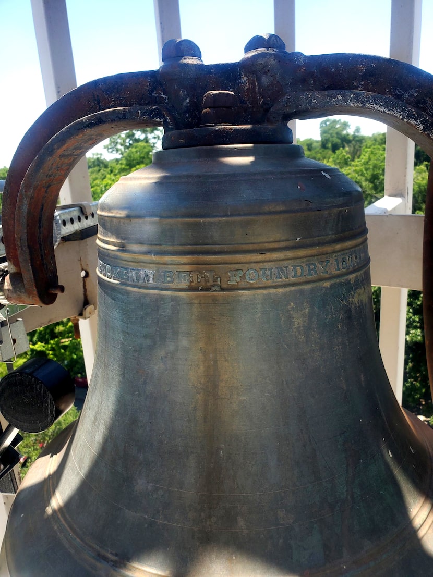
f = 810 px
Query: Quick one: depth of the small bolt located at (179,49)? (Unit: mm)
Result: Looks like 1070 millimeters.
